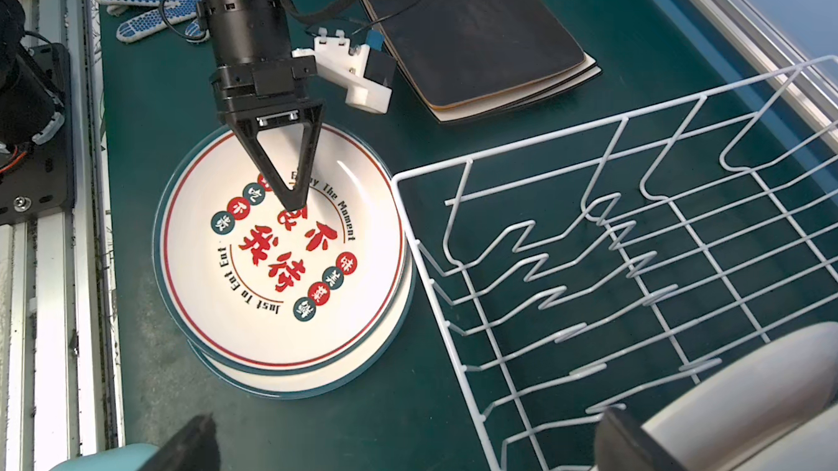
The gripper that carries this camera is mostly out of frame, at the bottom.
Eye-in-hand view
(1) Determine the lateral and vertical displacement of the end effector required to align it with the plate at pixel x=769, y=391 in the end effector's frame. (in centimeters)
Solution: Right: 16.4cm, down: 6.8cm
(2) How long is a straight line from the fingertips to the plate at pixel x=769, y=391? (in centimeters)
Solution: About 18.9cm
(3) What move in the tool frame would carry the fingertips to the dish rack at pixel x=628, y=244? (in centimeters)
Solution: Right: 22.5cm, down: 13.3cm, forward: 27.3cm
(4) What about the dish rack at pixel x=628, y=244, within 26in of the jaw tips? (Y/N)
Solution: Y
